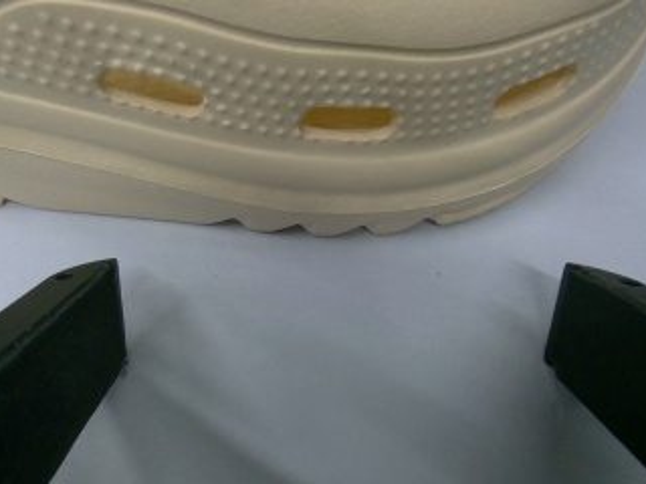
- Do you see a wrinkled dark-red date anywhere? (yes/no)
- no
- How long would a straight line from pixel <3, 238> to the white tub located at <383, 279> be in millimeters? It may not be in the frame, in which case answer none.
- none
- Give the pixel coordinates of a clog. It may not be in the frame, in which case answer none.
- <267, 111>
